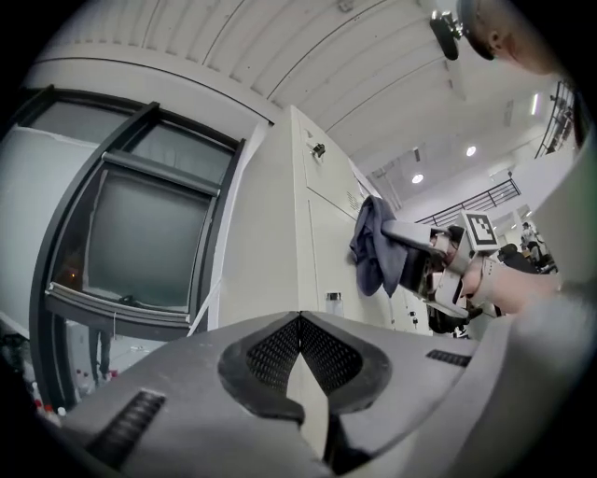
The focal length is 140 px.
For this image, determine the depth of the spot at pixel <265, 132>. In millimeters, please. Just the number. 1031
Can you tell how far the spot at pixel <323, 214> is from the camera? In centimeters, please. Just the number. 25.4
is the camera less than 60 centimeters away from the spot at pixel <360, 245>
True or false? True
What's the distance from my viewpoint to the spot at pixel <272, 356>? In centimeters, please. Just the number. 7.3
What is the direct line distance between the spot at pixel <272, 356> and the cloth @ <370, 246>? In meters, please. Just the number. 0.227
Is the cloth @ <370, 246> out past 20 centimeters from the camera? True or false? True
